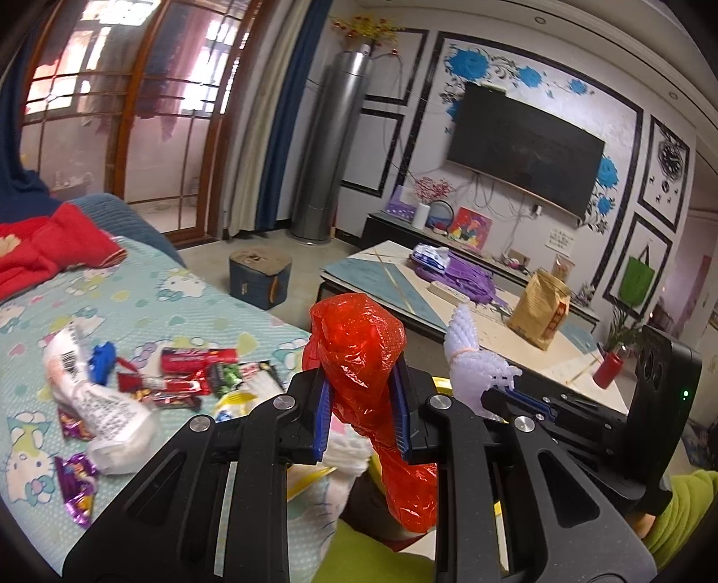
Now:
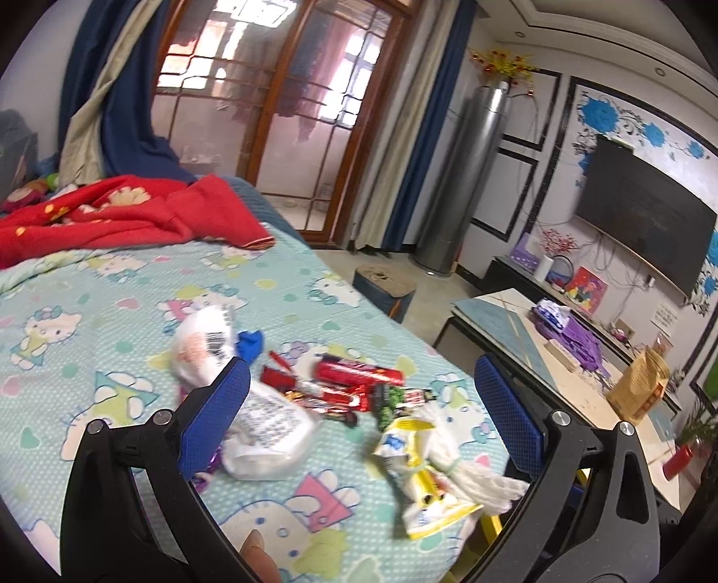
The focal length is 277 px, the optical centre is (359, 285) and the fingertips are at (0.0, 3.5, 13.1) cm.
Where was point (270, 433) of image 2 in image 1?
[110, 427]
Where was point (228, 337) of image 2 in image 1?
[77, 353]
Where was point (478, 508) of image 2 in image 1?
[331, 470]
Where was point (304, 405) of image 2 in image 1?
[151, 399]
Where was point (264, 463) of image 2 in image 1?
[115, 455]
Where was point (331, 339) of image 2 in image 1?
[176, 333]
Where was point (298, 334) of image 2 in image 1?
[148, 336]
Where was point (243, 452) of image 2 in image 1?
[95, 447]
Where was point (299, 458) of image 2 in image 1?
[147, 446]
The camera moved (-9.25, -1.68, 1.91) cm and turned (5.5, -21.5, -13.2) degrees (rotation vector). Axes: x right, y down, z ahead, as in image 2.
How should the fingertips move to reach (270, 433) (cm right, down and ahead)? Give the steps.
Same point in image 1: (110, 427)
Lens distortion: too large to triangulate
Depth: about 15.8 cm
Right of the camera: about -5.9 cm
Down from the camera: about 9.8 cm
Offset = (right, down, depth) - fingertips = (-5.9, 9.8, 15.8) - (0.0, 3.5, 13.1) = (-5.9, 6.3, 2.7) cm
Is that point where the fingertips would close? no
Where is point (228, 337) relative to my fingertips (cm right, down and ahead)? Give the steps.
Same point in image 1: (77, 353)
Lens distortion: too large to triangulate
Depth: about 21.7 cm
Right of the camera: about -11.3 cm
Down from the camera: about 4.4 cm
Offset = (right, down, depth) - fingertips = (-11.3, 4.4, 21.7) - (0.0, 3.5, 13.1) = (-11.3, 0.9, 8.6) cm
Is that point where the fingertips would close? no
